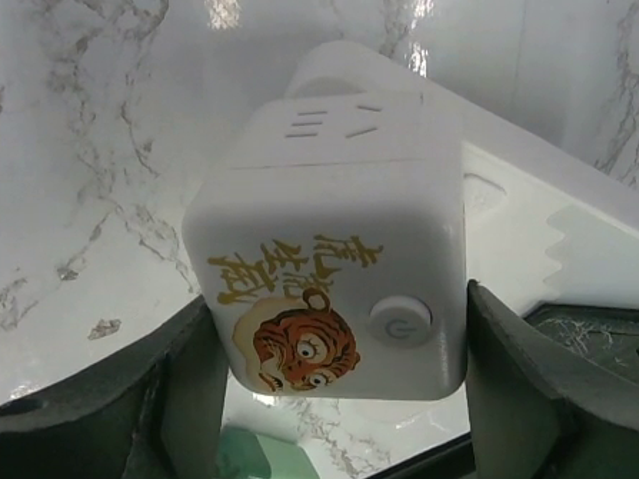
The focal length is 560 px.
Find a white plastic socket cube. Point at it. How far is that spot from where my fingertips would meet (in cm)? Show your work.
Where the fingertips would meet: pixel (346, 298), depth ≈ 14.9 cm
White plastic socket cube: pixel (323, 232), depth ≈ 10.5 cm
Ahead = object depth − fingertip depth = 10.5 − 14.9 = -4.4 cm
Right of the fingertips ≈ -0.4 cm
Down from the fingertips ≈ -1.8 cm
Distance = √(ahead² + right² + down²) = √((-4.4)² + (-0.4)² + (-1.8)²) = 4.8 cm
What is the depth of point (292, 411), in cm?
24.9
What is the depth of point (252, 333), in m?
0.120
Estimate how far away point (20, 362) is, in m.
0.179
